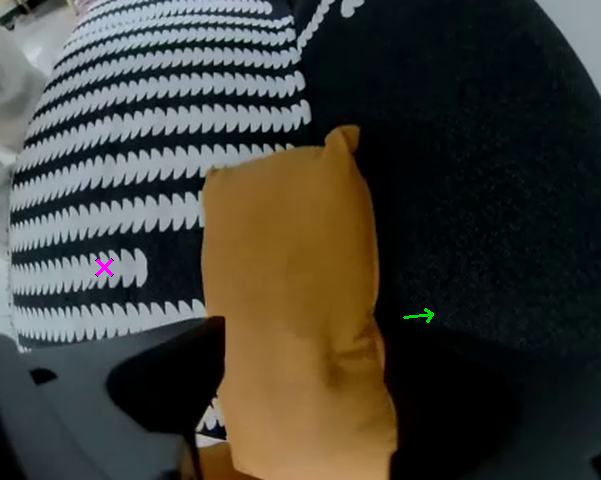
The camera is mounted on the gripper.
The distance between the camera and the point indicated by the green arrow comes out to 15.5 cm.
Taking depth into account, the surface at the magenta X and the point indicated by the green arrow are 35.8 cm apart.
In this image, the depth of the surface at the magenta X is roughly 21.7 cm.
